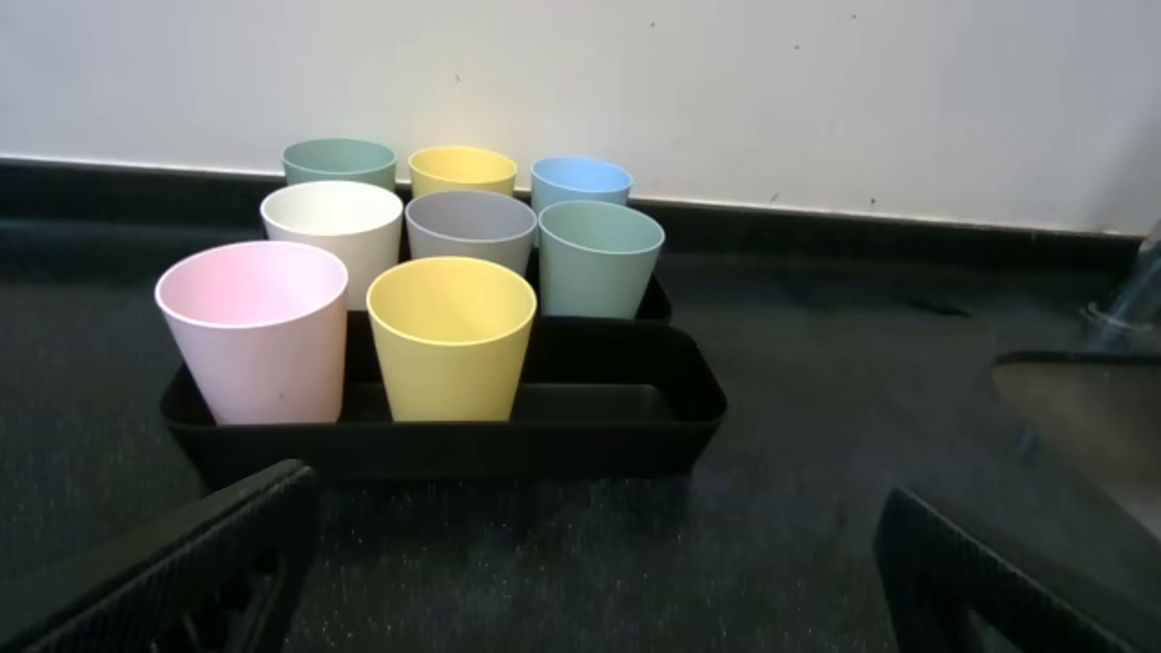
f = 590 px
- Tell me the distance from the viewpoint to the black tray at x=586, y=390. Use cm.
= 35
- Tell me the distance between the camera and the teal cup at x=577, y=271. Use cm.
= 34
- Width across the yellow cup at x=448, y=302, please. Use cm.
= 6
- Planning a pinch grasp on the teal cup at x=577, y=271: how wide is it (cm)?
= 7
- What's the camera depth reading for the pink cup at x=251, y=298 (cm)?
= 28
